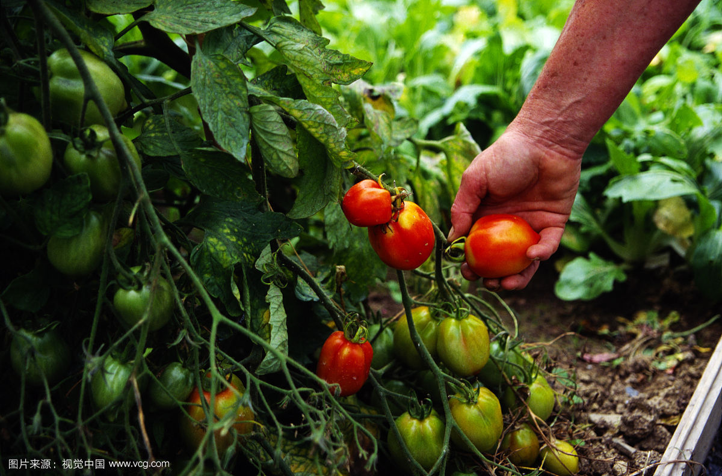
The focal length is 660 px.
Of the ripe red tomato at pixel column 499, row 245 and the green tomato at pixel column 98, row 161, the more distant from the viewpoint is the ripe red tomato.
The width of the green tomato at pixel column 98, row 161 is 5.3 cm.
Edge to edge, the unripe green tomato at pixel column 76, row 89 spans 6.5 cm.
